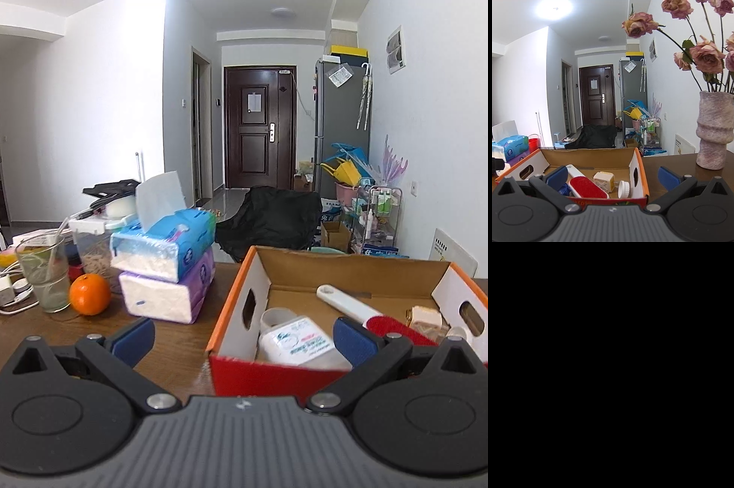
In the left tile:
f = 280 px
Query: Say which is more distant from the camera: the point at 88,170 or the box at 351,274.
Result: The point at 88,170.
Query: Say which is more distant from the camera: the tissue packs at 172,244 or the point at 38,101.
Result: The point at 38,101.
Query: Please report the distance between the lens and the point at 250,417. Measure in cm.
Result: 5.3 cm.
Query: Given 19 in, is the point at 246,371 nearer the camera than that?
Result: Yes.
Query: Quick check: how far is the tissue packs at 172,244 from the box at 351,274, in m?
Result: 0.256 m.
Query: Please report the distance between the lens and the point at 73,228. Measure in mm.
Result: 366 mm.
